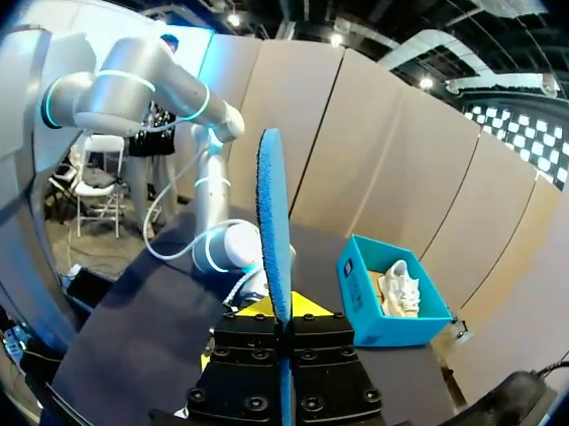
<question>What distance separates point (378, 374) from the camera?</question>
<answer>39cm</answer>
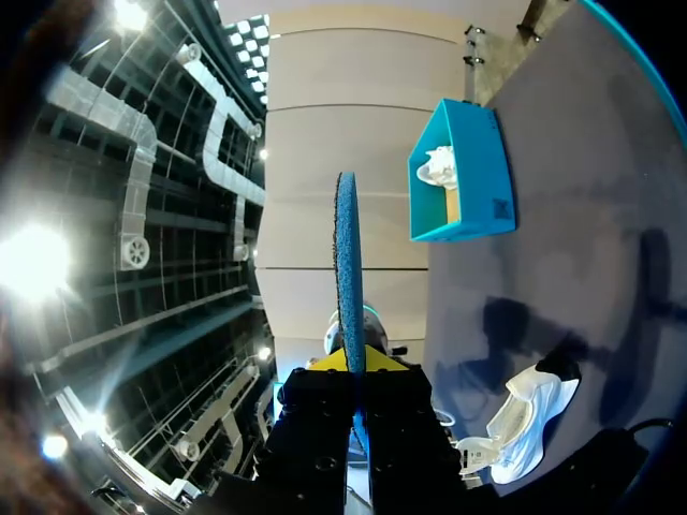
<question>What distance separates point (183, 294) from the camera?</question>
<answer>375cm</answer>
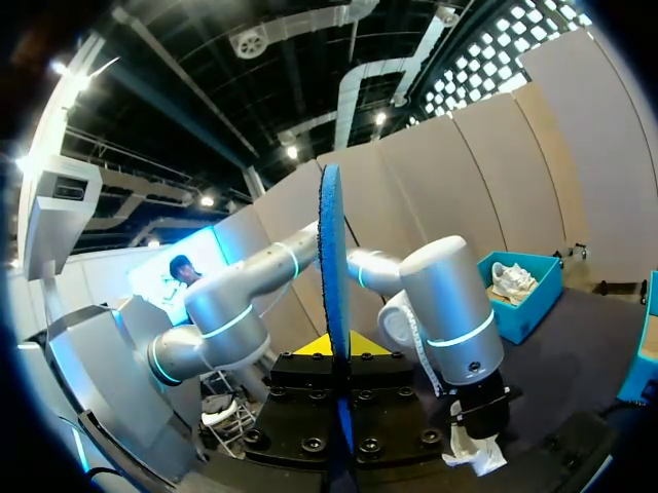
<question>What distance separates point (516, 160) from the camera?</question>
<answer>142cm</answer>
